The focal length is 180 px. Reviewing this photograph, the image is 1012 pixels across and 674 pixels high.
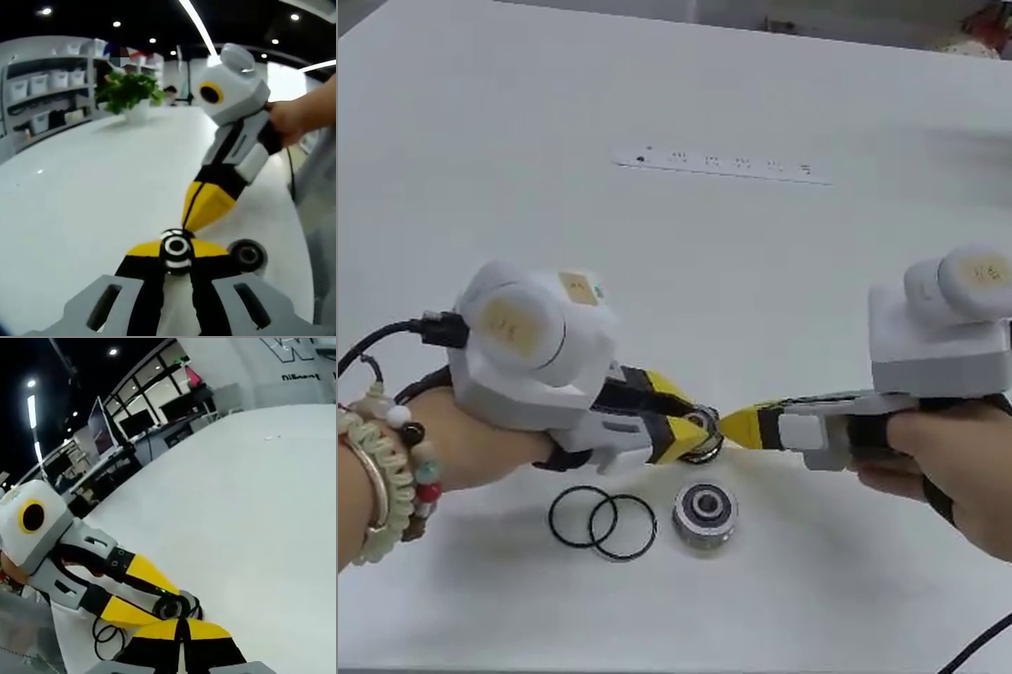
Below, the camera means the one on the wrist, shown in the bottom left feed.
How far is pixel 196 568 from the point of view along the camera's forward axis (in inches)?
6.85

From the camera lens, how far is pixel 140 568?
14.1 cm

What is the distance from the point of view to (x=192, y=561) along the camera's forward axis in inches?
7.31

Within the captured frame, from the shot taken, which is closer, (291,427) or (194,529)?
(194,529)

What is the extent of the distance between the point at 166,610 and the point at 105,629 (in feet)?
0.306

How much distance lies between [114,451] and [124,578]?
60.7cm

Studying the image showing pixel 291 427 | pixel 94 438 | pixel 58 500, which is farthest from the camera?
pixel 94 438

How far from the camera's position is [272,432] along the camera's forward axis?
15.96 inches

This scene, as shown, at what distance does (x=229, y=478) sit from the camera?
297mm

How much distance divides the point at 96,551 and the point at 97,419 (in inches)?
28.57

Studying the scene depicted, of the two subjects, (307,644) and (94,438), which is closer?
(307,644)

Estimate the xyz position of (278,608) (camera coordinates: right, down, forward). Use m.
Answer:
(0.081, 0.073, 0.099)

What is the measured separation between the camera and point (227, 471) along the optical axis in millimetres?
325

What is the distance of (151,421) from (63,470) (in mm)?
1974

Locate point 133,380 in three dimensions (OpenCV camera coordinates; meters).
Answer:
(-0.863, -2.988, 3.479)

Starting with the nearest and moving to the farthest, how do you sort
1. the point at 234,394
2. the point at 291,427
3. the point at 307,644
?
the point at 307,644 → the point at 291,427 → the point at 234,394

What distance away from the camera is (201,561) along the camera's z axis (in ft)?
0.590

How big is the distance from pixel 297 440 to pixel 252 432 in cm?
18.6

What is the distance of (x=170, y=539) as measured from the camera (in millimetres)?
238

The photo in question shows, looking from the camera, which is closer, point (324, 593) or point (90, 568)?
point (324, 593)

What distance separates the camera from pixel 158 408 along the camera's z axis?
337.8cm

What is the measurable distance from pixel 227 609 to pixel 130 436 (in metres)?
2.731

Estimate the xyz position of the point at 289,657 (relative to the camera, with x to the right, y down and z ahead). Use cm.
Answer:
(7.7, 9.5, 6.5)
